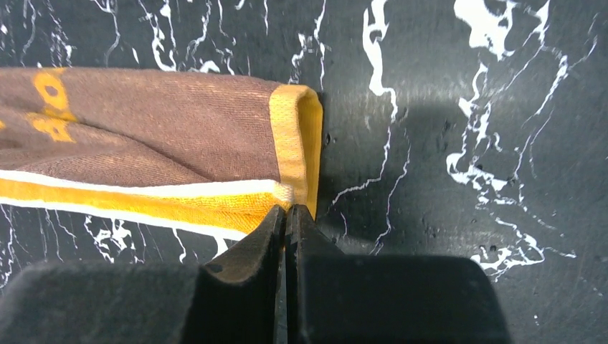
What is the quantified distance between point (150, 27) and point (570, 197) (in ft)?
0.881

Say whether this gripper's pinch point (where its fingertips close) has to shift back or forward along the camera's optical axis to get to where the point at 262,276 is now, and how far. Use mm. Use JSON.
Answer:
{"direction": "back", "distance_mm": 73}

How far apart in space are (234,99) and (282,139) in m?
0.043

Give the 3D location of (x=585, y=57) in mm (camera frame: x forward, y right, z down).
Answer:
(140, 128, -53)

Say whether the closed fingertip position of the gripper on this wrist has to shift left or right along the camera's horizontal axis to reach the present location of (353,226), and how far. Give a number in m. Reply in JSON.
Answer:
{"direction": "right", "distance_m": 0.038}

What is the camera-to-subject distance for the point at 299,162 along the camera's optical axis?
171 mm

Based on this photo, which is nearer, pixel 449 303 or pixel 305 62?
pixel 449 303

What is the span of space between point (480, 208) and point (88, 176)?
0.869ft

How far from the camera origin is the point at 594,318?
15.4 centimetres

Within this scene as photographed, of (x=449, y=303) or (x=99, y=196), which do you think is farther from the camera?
(x=99, y=196)

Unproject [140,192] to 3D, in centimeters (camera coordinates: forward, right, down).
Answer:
(21.6, -11.5, 1.2)

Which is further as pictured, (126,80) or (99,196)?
(99,196)

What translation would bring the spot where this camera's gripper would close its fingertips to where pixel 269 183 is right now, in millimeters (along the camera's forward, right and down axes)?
(20, -11, -13)

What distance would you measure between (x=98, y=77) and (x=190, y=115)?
0.079m

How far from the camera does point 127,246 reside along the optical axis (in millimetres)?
251

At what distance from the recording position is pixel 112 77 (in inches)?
8.48

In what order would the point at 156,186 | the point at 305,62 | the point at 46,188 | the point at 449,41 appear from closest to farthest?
the point at 449,41 < the point at 305,62 < the point at 156,186 < the point at 46,188

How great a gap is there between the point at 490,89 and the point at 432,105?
0.091ft

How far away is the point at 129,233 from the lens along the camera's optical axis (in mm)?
248

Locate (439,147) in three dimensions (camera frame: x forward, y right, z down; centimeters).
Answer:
(16.5, 7.2, -1.5)

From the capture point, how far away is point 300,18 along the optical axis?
17.9 centimetres

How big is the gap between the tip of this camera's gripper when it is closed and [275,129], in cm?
4.8

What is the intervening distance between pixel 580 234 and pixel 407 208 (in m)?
0.081

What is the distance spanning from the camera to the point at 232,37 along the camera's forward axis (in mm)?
194

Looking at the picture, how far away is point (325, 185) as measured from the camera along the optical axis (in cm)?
18.9

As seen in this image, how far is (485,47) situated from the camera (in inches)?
5.96

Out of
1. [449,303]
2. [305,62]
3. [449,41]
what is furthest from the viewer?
[305,62]
